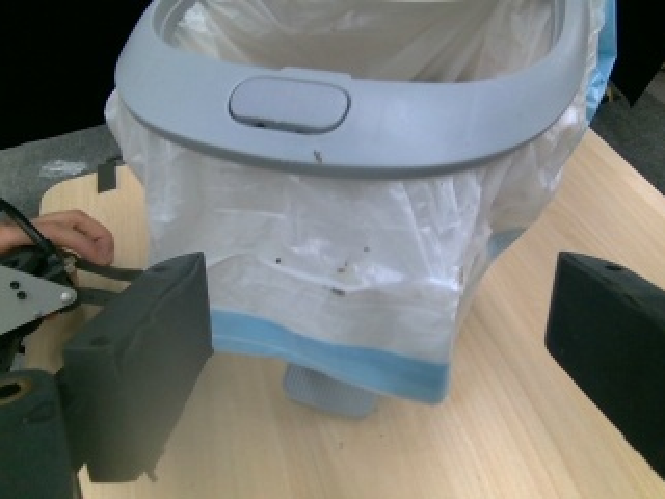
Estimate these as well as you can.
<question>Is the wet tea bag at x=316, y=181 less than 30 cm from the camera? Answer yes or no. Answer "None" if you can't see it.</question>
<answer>None</answer>
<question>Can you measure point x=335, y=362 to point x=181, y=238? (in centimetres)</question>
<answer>7.9</answer>
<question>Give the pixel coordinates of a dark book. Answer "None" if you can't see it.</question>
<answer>None</answer>
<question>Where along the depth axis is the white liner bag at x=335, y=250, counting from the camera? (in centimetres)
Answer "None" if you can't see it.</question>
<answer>15.8</answer>
